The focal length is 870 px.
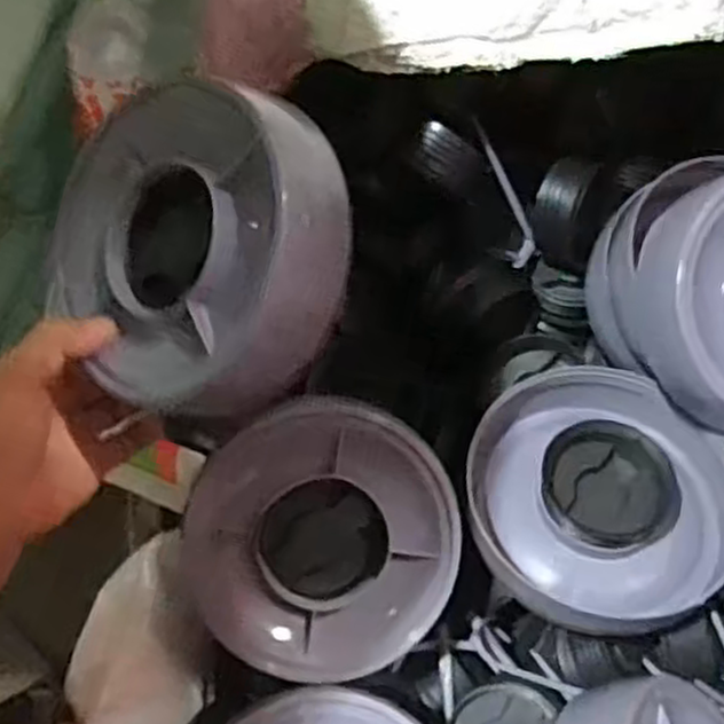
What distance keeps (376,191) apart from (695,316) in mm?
220

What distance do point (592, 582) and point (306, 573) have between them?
0.165 m

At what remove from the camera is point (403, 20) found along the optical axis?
18.75 inches

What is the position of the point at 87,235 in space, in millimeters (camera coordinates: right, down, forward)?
(-135, -62, 431)

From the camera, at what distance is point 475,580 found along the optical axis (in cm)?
55.9

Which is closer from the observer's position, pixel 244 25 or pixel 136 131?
pixel 136 131

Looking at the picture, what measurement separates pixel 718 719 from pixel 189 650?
0.978 feet

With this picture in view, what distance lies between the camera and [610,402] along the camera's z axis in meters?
0.535

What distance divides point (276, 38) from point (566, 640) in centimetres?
40.0

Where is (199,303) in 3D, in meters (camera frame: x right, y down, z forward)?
(-0.072, -0.026, 0.387)

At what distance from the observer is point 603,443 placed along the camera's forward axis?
1.745ft

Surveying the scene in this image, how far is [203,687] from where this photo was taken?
1.717ft

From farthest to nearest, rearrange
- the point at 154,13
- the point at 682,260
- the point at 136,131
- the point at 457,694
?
the point at 154,13, the point at 457,694, the point at 682,260, the point at 136,131

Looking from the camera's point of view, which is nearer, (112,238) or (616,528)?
(112,238)

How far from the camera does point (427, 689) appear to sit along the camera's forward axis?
54.5 centimetres

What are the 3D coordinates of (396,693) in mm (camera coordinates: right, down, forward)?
(22, 205, 544)

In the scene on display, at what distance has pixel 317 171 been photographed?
1.265 feet

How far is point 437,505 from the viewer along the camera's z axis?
49.1 cm

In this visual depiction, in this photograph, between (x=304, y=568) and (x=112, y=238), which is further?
(x=304, y=568)

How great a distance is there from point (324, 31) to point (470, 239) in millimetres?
185

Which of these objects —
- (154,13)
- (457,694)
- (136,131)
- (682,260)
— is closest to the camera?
(136,131)

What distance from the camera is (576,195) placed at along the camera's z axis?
557 mm

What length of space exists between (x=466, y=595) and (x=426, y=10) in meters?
0.353
